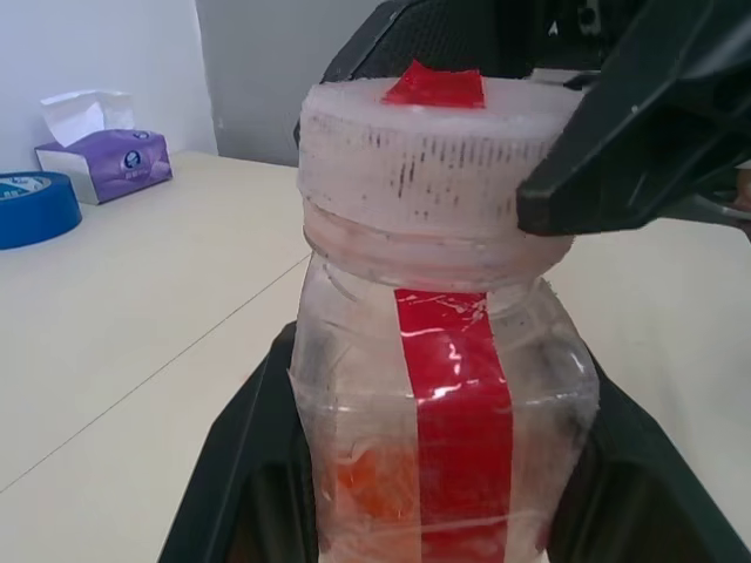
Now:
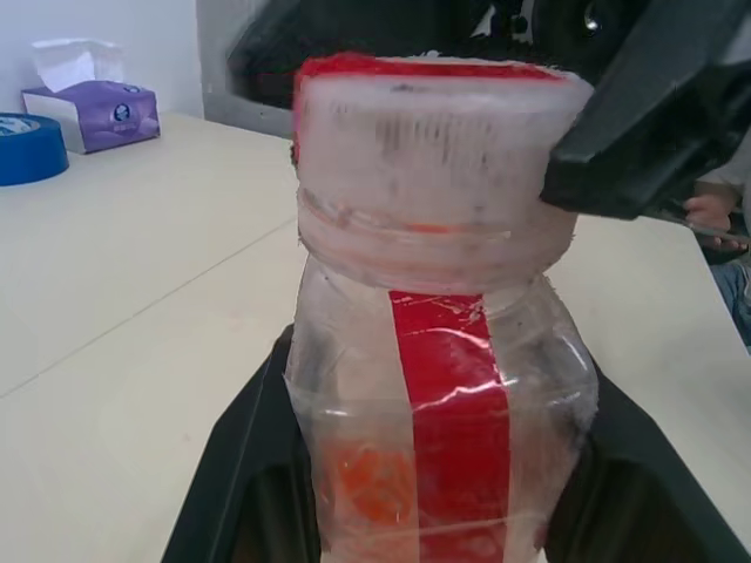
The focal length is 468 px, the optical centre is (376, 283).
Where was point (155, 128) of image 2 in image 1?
[167, 171]
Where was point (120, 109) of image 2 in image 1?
[130, 156]
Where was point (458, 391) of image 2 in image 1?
moved
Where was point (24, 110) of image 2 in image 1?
[38, 168]
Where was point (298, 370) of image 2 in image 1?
on the gripper
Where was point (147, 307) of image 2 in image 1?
[155, 371]
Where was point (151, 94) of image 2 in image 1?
[161, 137]
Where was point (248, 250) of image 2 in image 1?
[260, 296]
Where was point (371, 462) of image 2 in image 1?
moved
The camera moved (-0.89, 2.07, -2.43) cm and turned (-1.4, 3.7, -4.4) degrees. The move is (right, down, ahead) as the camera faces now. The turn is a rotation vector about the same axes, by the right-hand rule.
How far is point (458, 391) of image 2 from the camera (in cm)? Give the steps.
In image 1: it moved, so can't triangulate
Depth ≈ 5.6 cm
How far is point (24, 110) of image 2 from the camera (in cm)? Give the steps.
In image 1: (38, 168)
Lens distortion: too large to triangulate
Depth ≈ 55.6 cm
